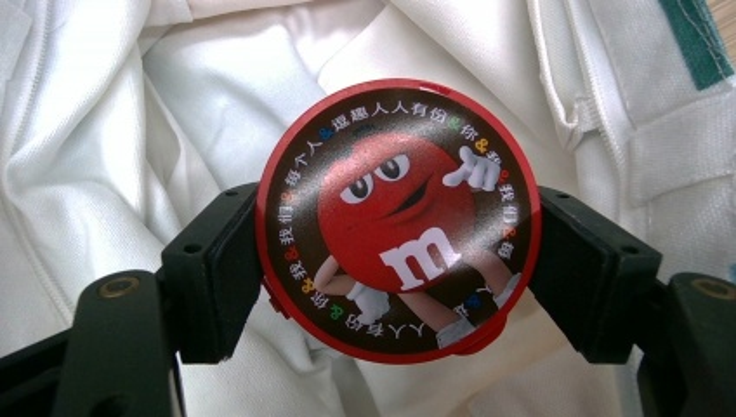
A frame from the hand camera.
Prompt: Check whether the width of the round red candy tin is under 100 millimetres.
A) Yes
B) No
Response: A

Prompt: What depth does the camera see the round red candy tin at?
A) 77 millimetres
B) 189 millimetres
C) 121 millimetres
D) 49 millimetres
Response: A

